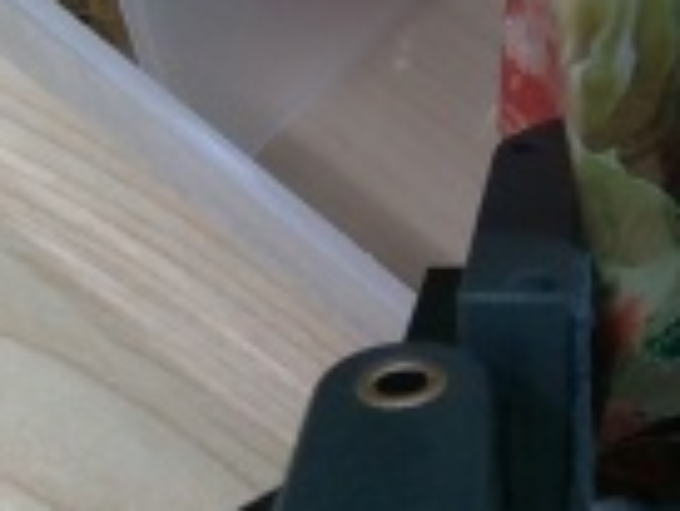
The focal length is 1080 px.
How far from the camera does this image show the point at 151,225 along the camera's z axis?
0.551ft

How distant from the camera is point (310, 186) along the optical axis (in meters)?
0.171

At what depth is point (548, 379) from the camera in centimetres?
7.3

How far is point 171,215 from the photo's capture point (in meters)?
0.169

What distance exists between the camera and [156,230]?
16.8 cm

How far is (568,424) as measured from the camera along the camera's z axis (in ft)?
0.243

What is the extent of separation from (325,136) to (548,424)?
10.6 cm

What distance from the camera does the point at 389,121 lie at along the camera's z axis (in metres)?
0.175

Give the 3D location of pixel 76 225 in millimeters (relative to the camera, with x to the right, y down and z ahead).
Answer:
(-36, -5, 168)

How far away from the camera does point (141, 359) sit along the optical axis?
0.161 m

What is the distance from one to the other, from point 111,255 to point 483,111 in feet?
0.195

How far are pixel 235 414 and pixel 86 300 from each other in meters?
0.026

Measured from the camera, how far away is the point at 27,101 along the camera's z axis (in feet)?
0.572

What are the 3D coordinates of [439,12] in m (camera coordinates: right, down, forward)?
(0.017, -0.041, 0.182)

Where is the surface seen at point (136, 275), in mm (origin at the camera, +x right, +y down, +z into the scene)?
(-27, 2, 165)
